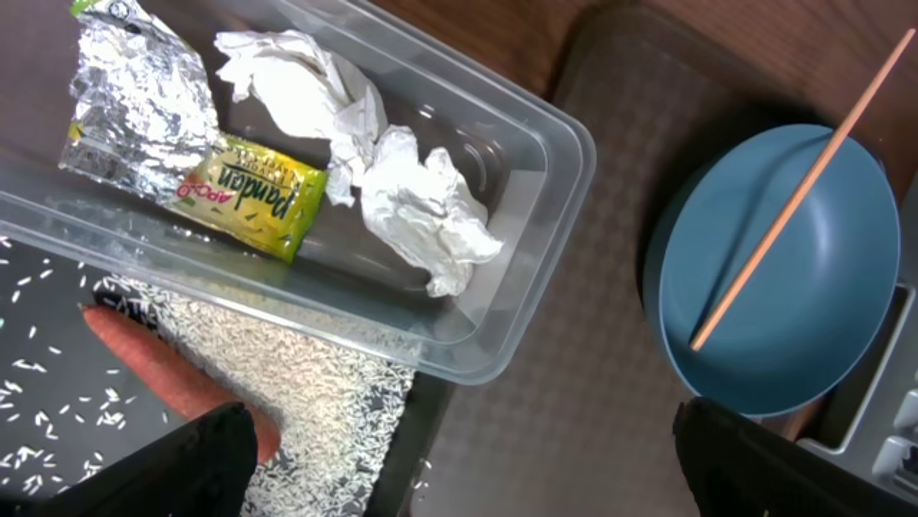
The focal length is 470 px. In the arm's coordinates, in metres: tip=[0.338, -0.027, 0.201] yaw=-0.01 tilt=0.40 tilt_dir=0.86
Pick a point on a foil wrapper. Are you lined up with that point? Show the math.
Foil wrapper: at (144, 122)
Where the gripper would land: (374, 263)
Error right in the picture ≈ -0.118 m
Error up in the picture ≈ 0.079 m
Picture right, in the arm's axes = (cos(yaw), sin(yaw)) = (cos(-0.01), sin(-0.01)) = (1.000, -0.010)
Picture up, in the arm's axes = (-sin(yaw), cos(yaw)) = (0.010, 1.000)
Move = error right · picture right + error up · picture up = -0.118 · (1.000, -0.010) + 0.079 · (0.010, 1.000) = (-0.117, 0.080) m
Goal = tip + move = (0.338, -0.027) + (-0.117, 0.080) = (0.221, 0.053) m
Length of the move = √((-0.117)² + 0.080²) = 0.142 m
Lined up (within 0.02 m)? 0.142 ≥ 0.02, so no
